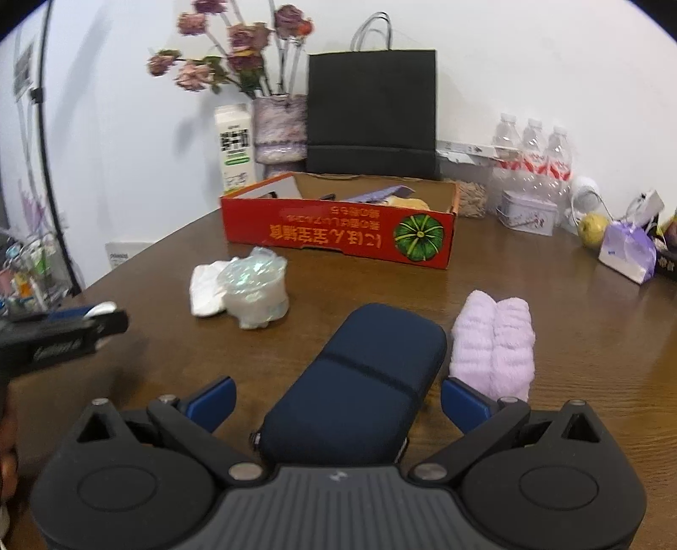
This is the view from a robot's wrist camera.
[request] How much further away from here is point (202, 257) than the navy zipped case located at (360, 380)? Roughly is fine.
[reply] 10 inches
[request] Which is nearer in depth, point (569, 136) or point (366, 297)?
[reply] point (366, 297)
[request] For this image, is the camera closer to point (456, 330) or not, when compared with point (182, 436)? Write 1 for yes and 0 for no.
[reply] 0
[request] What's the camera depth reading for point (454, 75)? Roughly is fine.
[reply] 20 inches
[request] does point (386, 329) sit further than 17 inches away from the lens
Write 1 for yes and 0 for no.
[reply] 0
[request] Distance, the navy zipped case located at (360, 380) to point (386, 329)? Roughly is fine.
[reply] 2 inches
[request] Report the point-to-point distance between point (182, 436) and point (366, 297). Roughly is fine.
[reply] 10 inches
